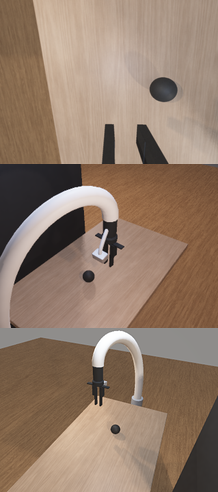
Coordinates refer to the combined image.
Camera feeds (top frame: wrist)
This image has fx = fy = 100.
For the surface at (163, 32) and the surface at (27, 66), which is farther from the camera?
the surface at (27, 66)
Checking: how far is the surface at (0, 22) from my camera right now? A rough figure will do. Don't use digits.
ninety-nine centimetres
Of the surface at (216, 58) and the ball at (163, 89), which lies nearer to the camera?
the ball at (163, 89)
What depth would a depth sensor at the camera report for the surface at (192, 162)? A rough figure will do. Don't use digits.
thirty-one centimetres
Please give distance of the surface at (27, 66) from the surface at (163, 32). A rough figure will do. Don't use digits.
one hundred thirty centimetres
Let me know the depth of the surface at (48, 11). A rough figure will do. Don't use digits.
twenty-two centimetres
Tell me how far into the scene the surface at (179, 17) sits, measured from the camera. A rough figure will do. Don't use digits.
twenty-three centimetres
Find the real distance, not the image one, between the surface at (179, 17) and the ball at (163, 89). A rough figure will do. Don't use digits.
seventeen centimetres
